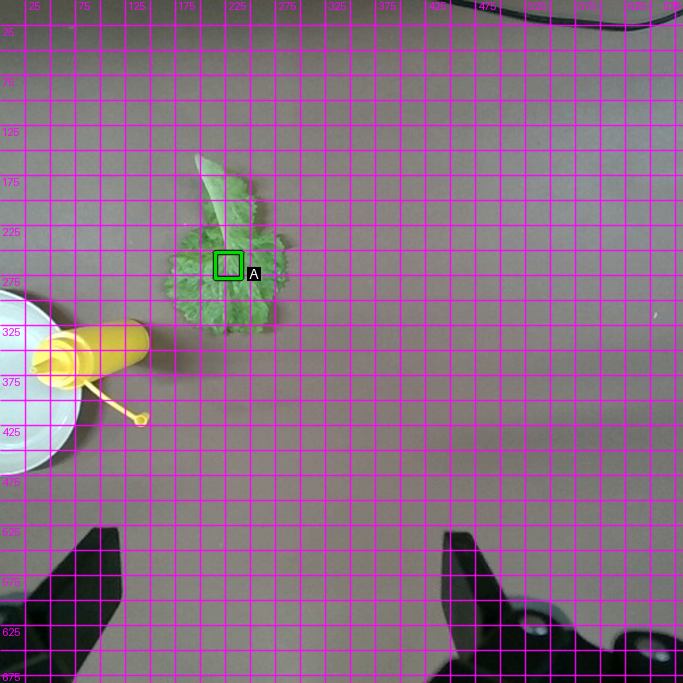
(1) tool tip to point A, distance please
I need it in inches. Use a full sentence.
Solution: From the fingertips, the distance to point A comes to 16.1 in.
